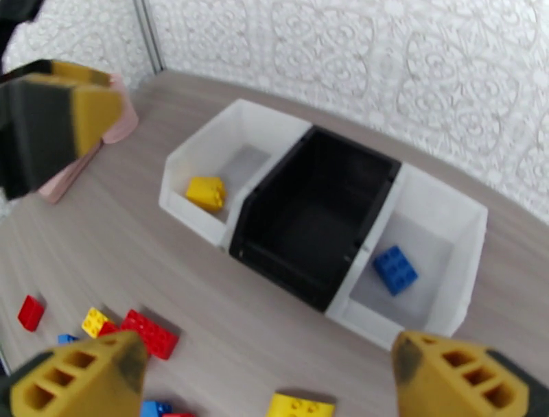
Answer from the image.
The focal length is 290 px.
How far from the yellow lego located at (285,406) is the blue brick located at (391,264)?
Approx. 18.4 cm.
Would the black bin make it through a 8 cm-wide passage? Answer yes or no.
No.
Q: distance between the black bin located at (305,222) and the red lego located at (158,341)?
Approx. 22.2 cm.
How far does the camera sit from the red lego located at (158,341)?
Approx. 26.2 cm.
